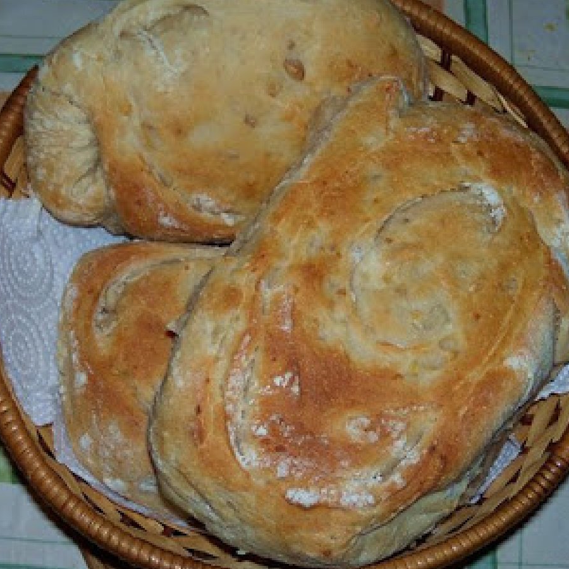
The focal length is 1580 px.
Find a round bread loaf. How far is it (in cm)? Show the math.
Position in the image: (121, 353)
Endpoints: (103, 481), (140, 242)
Size in pixels = sqrt((140 - 103)**2 + (481 - 242)**2) = 242 px
Physical size ~ 11.5 cm
Depth = focal length * physical size / size in pixels = 1580 * 11.5 / 242 = 75.1 cm
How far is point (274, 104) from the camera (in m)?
0.728
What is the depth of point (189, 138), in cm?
73.3
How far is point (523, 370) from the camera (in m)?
0.683
